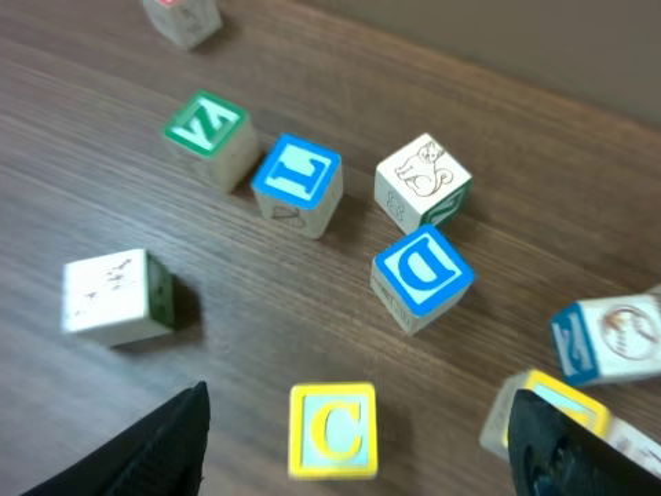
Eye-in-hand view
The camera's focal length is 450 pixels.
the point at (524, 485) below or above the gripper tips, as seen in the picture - below
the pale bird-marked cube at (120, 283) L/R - left
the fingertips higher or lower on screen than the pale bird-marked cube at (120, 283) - lower
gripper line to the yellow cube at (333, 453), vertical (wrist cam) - down 0.06 m
